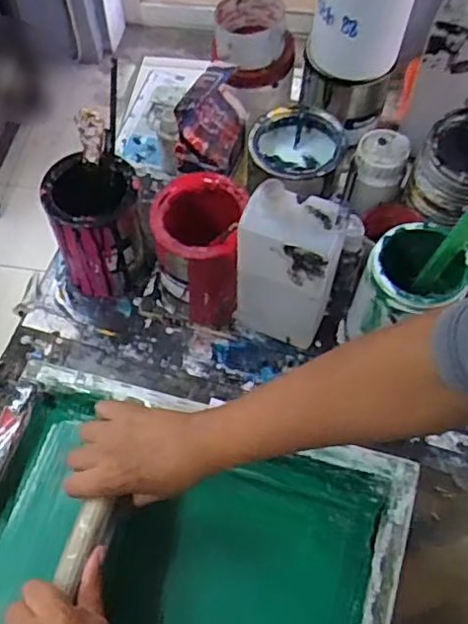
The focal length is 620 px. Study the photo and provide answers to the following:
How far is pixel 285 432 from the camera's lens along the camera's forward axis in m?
0.497

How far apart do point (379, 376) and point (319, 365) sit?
5.0 cm

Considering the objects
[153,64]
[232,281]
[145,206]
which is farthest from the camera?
[153,64]

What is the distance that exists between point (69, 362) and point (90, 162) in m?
0.238

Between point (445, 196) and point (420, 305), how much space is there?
0.192 m

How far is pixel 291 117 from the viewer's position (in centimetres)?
76.1

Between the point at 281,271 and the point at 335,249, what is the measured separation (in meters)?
0.063

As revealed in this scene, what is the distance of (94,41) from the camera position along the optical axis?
219.4 centimetres

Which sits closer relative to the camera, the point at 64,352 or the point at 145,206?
the point at 64,352

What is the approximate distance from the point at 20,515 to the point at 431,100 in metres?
0.697

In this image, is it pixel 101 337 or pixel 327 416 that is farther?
pixel 101 337

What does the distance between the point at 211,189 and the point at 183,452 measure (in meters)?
0.302

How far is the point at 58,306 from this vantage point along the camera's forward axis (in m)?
0.785

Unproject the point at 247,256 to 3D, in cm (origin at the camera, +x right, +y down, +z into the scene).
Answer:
(1.3, -5.4, 62.7)

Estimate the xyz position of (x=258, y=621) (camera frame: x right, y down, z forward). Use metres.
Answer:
(0.025, 0.314, 0.603)

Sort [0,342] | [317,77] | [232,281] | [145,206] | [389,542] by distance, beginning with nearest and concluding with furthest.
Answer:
[389,542] < [232,281] < [317,77] < [145,206] < [0,342]

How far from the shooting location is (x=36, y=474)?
0.676 meters

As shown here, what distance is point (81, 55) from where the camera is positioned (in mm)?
2162

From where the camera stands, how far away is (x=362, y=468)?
2.149 feet

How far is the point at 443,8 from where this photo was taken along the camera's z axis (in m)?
0.745

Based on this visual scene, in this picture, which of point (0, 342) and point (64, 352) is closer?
point (64, 352)

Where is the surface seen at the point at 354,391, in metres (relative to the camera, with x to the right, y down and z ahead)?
(0.090, 0.060, 0.467)

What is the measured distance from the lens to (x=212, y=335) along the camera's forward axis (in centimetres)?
76.9
